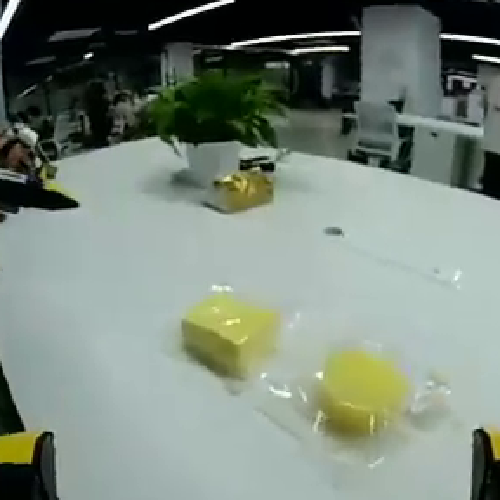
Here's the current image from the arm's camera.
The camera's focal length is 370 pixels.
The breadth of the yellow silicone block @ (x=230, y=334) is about 10 cm.
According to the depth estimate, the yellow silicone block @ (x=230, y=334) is 37 cm from the camera.
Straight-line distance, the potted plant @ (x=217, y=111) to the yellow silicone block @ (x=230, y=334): 67 cm.
